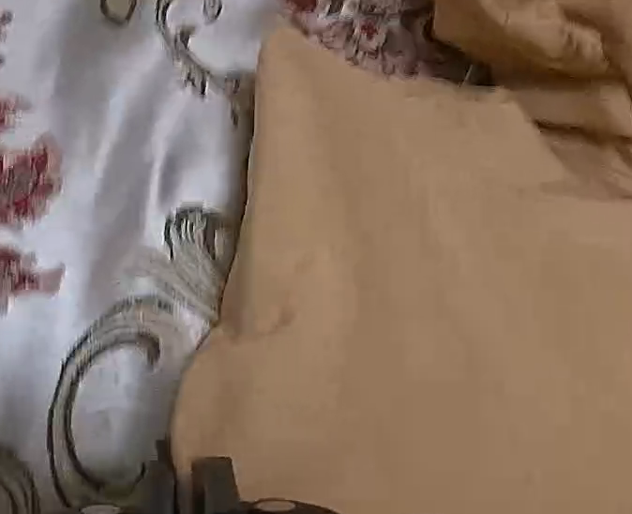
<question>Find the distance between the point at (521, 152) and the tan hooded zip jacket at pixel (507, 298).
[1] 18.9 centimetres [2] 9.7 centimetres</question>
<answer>[2]</answer>
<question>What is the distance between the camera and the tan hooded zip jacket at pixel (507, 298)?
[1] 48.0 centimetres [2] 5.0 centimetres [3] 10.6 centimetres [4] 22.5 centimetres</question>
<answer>[4]</answer>
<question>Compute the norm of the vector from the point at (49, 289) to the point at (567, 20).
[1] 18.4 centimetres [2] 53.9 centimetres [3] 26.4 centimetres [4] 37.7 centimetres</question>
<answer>[3]</answer>
